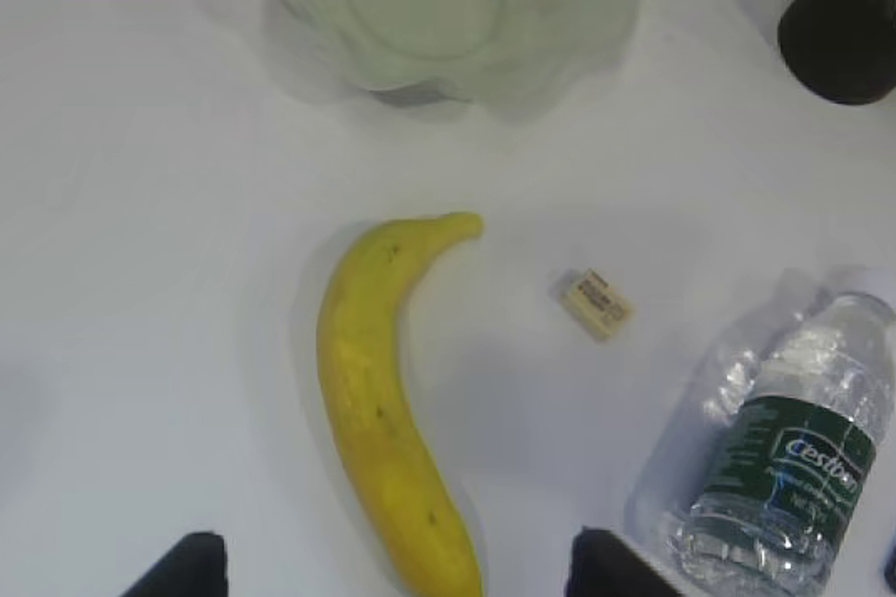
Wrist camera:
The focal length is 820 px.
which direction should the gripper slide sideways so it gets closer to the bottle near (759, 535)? Right.
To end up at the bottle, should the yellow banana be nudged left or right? Right.
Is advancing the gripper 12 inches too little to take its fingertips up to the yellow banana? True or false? False.
